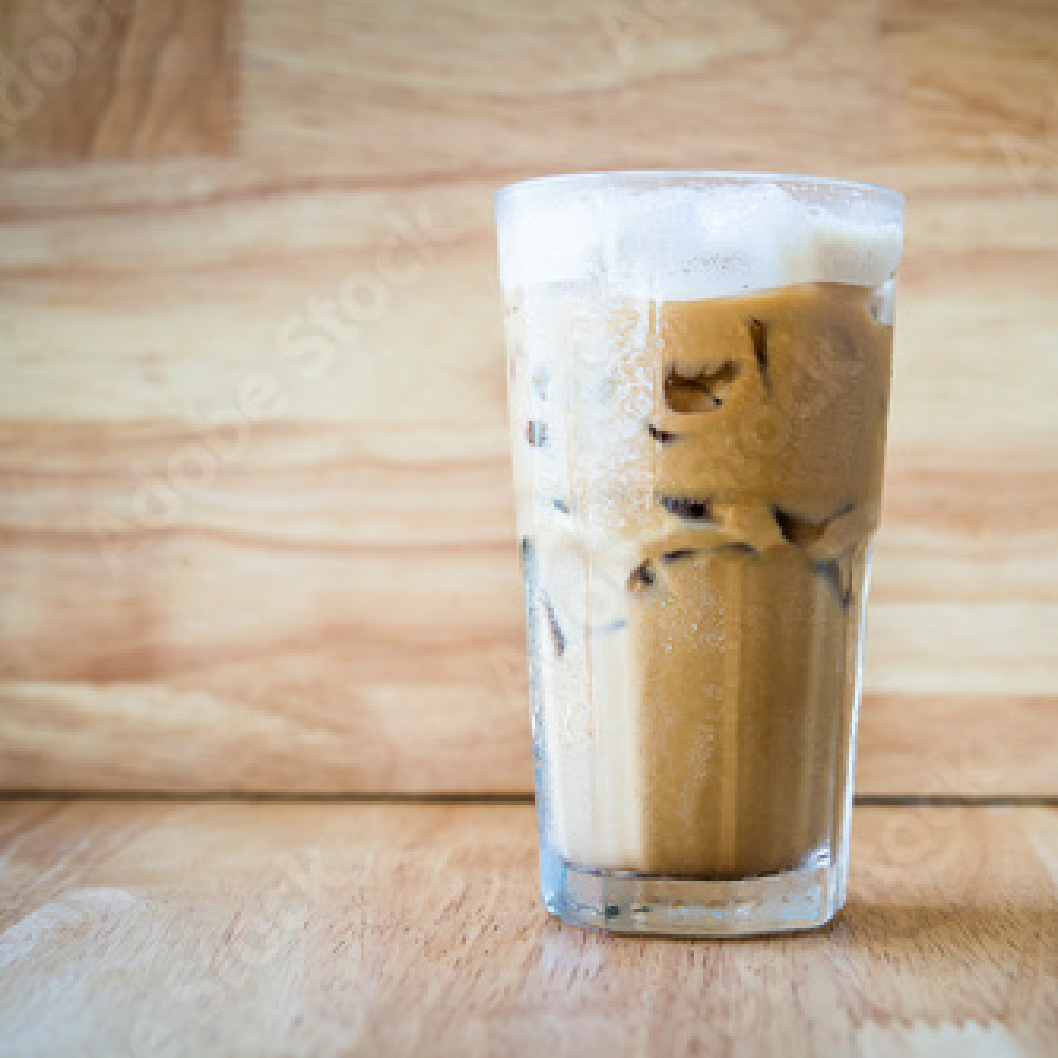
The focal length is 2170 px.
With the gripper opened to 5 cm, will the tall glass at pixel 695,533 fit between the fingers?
no
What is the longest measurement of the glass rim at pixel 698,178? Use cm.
8.1 cm
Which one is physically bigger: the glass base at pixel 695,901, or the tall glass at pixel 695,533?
the tall glass
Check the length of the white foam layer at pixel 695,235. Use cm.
8.2 cm
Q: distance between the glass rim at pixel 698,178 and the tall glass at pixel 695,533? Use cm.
7.2 cm
